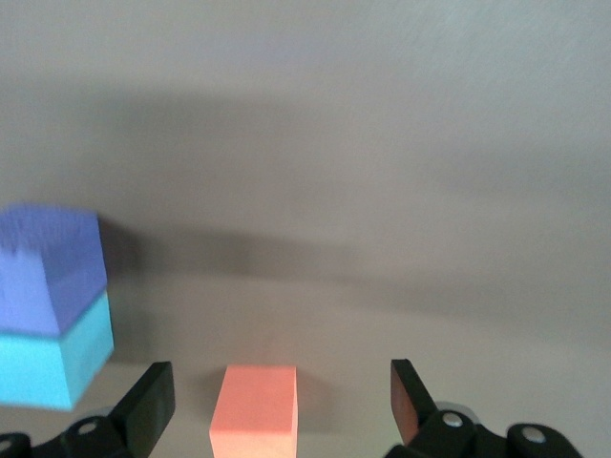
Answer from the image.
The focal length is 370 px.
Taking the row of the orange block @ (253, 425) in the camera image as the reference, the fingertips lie above it.
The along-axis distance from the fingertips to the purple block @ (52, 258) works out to 53 mm.
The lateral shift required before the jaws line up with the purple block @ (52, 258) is 136 mm to the left.
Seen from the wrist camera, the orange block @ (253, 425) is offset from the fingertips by 27 mm to the left.
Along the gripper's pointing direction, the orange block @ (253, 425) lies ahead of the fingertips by 85 mm.
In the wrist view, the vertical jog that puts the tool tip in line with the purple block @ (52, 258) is 38 mm up.
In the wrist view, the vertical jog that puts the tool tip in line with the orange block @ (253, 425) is 88 mm down.
